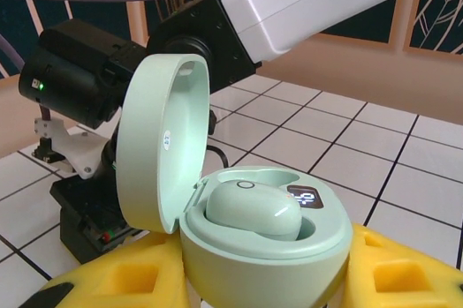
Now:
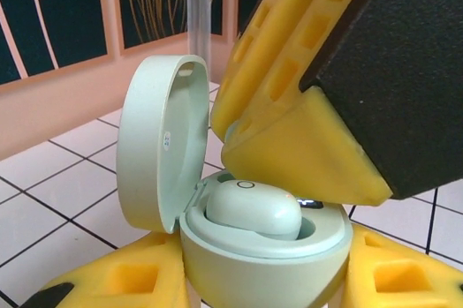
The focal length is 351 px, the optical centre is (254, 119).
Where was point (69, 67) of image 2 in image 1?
hidden
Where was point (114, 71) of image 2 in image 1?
hidden
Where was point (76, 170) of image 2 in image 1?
hidden
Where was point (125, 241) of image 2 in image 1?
hidden
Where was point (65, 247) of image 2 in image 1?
hidden
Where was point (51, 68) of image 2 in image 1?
hidden
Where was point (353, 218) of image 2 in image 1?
[383, 198]
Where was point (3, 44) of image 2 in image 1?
[32, 30]
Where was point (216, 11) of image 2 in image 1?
out of view
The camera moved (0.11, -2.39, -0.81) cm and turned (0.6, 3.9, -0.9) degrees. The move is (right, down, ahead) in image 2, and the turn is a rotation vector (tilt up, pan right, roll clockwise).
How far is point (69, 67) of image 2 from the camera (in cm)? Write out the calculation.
Match in image 1: hidden, so can't triangulate
Depth ~ 61.5 cm
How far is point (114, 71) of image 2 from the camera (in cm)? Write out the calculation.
Match in image 1: hidden, so can't triangulate
Depth ~ 70.5 cm
